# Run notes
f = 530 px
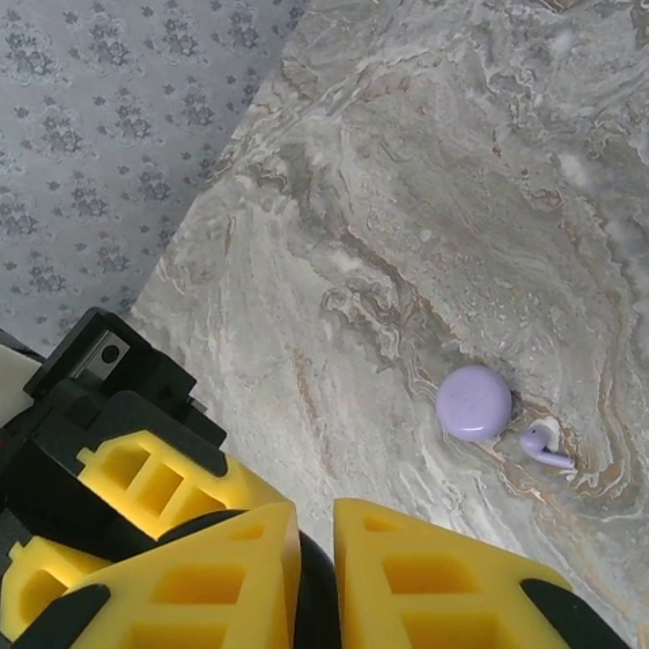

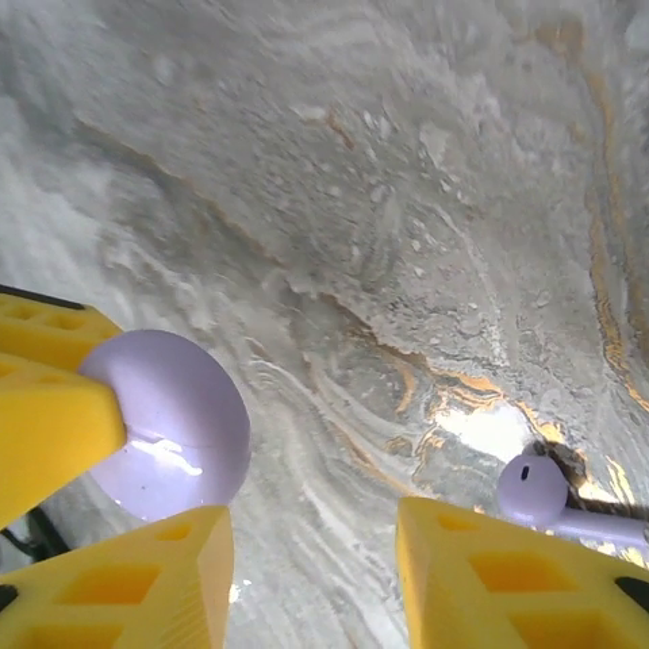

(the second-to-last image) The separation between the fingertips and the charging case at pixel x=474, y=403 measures 0.265 m.
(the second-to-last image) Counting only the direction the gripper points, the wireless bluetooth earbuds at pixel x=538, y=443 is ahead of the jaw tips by 0.182 m.
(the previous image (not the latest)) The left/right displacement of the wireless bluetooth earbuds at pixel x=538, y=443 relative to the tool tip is 0.137 m right.
